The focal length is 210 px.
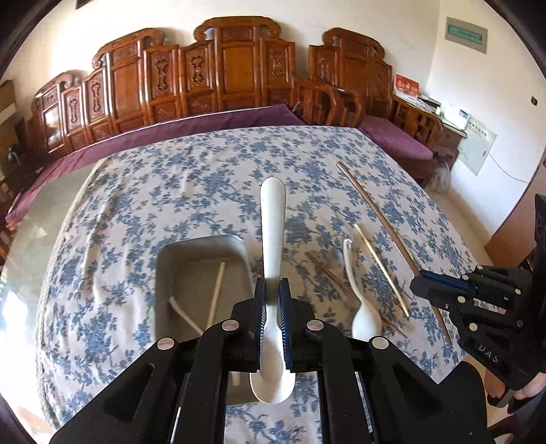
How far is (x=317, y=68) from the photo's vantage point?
1039 mm

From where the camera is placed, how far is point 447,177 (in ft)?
4.200

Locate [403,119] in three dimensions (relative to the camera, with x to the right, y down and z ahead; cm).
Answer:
(95.7, -83.1, 115.5)

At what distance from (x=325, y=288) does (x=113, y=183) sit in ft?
1.859

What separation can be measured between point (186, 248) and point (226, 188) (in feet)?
0.618

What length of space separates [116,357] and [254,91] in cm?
135.3

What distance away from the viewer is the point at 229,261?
307 millimetres

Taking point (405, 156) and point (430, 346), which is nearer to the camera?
point (430, 346)

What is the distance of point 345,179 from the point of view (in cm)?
47.3

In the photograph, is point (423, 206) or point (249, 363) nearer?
point (249, 363)

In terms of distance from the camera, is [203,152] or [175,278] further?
[203,152]

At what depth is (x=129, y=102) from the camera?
880 mm

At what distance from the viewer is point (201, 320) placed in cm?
24.8

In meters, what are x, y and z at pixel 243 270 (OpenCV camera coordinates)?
(-0.042, 0.055, 0.303)

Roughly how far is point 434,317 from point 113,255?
1.891ft

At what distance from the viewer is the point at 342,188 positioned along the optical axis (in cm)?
44.9

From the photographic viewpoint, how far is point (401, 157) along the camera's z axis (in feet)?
2.959

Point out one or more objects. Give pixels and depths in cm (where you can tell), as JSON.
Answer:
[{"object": "grey tray", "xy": [164, 273], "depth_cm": 25.5}, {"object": "floral cloth", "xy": [205, 171], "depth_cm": 46.6}, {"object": "white spoon", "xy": [272, 219], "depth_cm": 11.4}, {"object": "brown chopstick", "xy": [374, 207]}]
